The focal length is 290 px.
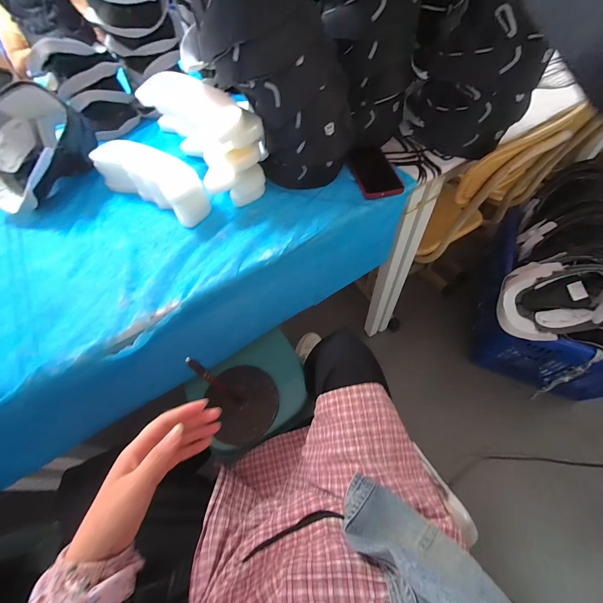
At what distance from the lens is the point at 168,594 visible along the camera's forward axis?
1.258 ft

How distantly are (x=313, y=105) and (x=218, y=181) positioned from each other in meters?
0.193

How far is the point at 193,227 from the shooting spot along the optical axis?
53.9cm

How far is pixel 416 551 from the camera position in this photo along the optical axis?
0.373 m

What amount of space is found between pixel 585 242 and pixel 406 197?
60.8cm

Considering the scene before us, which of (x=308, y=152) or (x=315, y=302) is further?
(x=315, y=302)

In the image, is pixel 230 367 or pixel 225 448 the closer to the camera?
pixel 225 448

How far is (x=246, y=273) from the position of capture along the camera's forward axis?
0.487 m

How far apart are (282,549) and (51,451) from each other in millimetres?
503

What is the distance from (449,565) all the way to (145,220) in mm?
705

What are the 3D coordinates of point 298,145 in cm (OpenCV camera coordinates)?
(-0.5, -26.5, 49.8)

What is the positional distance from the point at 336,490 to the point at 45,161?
0.780 metres

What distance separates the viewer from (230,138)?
1.512 ft

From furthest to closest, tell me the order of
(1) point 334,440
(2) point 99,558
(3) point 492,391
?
(3) point 492,391 > (1) point 334,440 > (2) point 99,558

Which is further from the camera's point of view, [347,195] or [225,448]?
[225,448]

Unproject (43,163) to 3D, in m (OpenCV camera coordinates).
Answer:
(-0.484, -0.259, 0.550)

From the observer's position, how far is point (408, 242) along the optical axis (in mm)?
773

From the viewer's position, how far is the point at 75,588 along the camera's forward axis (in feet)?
0.776

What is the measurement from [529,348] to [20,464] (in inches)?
48.99

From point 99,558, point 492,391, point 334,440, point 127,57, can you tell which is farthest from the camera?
point 492,391

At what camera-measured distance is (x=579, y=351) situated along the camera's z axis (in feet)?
2.493

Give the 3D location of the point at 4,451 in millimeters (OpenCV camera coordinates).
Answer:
(-502, 254, 495)

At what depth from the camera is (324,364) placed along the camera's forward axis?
0.554m
